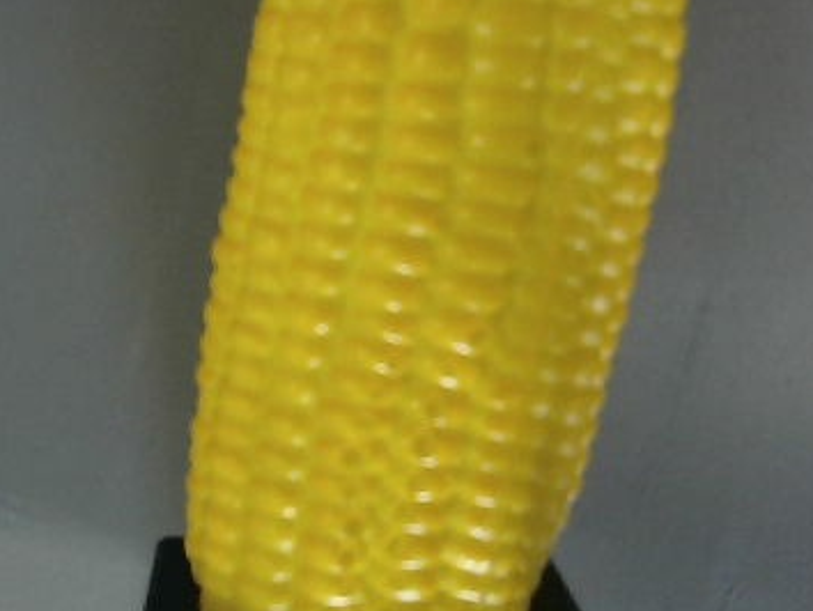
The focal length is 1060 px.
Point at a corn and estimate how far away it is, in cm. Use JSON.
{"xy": [462, 76], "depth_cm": 12.0}
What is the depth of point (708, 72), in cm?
16.2
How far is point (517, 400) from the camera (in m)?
0.124
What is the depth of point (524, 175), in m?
0.121
